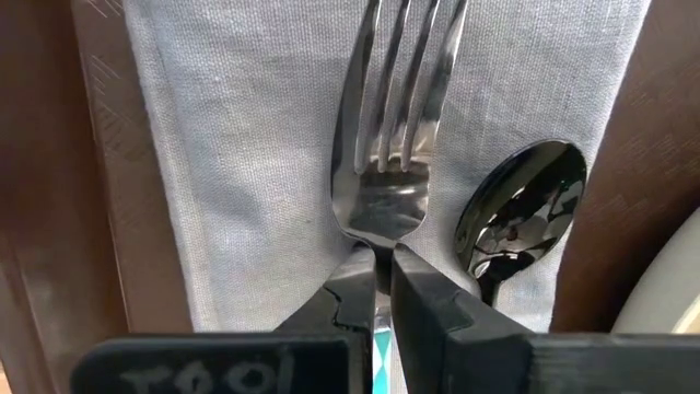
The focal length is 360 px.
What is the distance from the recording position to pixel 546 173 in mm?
101

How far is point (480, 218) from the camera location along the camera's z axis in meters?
0.101

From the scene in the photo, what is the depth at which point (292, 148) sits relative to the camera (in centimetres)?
9.2

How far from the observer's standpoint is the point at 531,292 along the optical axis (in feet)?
0.407

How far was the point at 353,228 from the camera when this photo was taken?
9.7 cm

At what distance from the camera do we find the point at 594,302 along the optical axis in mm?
136

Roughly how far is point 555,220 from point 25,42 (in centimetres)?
14.1

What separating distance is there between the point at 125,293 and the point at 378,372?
80 millimetres

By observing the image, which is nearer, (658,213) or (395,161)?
(395,161)

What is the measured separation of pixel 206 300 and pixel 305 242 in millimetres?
36

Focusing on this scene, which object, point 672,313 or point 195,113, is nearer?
point 195,113

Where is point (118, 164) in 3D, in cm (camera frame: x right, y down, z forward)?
(-6.0, -0.9, 8.9)

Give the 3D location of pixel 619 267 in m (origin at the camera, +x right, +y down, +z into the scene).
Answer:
(0.101, 0.025, 0.132)

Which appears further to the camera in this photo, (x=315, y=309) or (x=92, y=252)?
(x=92, y=252)

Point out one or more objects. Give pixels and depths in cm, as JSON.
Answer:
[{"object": "grey napkin", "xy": [242, 164], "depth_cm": 9.2}, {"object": "spoon", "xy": [525, 208], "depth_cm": 10.3}, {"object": "fork", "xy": [399, 109], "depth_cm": 8.9}]

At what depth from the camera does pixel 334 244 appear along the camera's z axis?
0.102 m

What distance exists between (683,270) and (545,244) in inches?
1.60

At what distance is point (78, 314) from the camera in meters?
0.100
